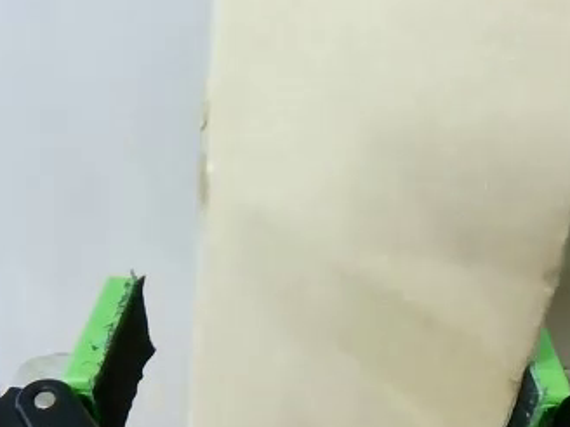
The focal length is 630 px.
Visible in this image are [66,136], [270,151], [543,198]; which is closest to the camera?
[543,198]

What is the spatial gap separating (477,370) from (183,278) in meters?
0.273

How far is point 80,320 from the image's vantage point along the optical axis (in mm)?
457

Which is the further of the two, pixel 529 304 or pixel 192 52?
pixel 192 52

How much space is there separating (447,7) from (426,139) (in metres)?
0.027

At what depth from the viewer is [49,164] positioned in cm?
42.4

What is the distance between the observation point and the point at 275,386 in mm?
188

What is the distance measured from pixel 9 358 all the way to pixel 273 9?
0.509m

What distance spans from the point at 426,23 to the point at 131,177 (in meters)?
0.287

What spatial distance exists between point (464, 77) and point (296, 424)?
0.380 ft

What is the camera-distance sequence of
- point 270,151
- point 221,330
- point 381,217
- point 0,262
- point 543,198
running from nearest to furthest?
point 543,198
point 381,217
point 270,151
point 221,330
point 0,262

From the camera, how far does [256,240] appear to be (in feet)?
0.595

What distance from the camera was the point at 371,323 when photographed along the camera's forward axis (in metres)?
0.149

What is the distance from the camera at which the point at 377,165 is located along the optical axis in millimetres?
138

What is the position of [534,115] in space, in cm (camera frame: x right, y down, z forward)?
(4.4, -1.7, 10.5)

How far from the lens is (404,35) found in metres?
0.124

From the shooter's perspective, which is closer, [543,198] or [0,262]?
[543,198]

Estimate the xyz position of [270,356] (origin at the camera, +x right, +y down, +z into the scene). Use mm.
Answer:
(-4, 43, 187)

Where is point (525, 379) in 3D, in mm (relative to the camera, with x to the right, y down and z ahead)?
(46, 33, 113)

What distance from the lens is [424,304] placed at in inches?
5.28

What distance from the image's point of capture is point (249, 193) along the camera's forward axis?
0.592 ft

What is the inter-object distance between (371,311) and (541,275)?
1.89 inches

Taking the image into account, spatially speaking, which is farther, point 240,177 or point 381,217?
point 240,177
